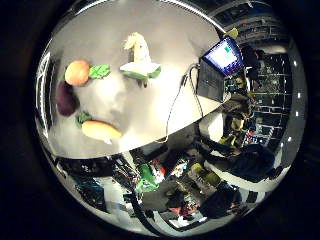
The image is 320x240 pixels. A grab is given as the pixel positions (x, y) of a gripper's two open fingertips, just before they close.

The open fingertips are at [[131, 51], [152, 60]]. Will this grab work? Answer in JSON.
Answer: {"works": true}

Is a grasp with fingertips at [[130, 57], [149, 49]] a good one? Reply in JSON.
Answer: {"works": true}

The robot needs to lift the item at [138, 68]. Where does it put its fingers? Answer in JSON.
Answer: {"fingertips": [[131, 55], [152, 61]]}

